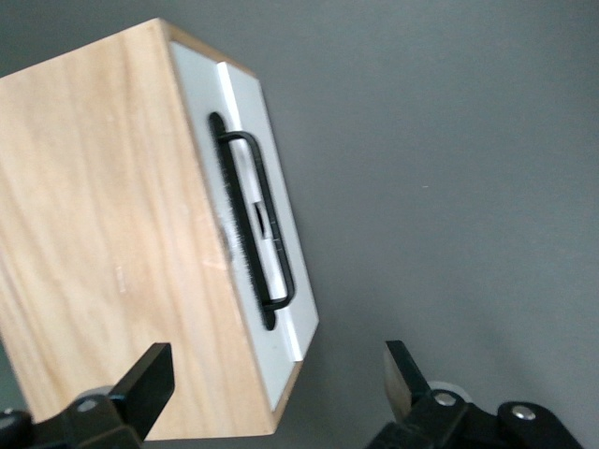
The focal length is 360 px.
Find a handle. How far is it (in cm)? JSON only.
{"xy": [223, 137], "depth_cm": 31.4}
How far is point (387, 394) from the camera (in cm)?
14.5
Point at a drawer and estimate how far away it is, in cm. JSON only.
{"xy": [134, 248], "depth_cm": 30.1}
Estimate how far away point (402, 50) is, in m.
0.417
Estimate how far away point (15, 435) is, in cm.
9.4
